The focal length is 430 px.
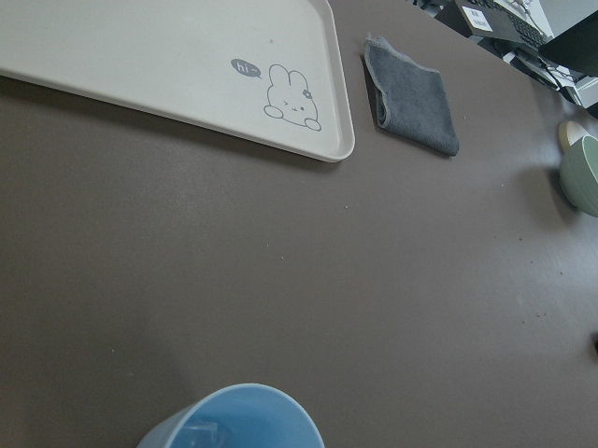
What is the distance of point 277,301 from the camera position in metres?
0.304

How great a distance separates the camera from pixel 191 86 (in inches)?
13.02

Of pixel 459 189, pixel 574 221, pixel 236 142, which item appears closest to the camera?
pixel 236 142

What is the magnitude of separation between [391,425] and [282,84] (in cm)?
29.5

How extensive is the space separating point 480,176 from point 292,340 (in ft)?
1.174

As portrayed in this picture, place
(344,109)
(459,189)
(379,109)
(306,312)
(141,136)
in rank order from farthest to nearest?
(459,189) > (379,109) > (344,109) > (306,312) > (141,136)

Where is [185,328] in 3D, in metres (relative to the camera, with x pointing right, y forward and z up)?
(-0.068, 0.261, -0.061)

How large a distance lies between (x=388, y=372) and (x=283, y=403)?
0.545 ft

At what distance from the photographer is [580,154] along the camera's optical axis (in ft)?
2.048

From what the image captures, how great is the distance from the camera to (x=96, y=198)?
260mm

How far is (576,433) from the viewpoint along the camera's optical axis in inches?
17.52

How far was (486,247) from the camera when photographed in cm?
48.3

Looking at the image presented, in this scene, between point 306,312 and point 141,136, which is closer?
point 141,136

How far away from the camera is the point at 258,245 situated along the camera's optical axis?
31.3cm

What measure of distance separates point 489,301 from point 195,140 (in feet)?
1.084

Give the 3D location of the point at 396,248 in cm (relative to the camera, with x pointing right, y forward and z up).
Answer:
(8.9, 39.7, -2.0)

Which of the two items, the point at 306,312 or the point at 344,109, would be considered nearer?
the point at 306,312

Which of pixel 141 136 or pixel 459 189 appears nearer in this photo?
pixel 141 136

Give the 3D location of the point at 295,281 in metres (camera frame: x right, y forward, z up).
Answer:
(-0.003, 0.319, -0.040)

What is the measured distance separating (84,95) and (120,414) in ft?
0.631

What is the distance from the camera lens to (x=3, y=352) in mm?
207

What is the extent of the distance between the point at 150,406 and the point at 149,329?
42mm

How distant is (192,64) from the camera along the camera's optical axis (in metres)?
0.340
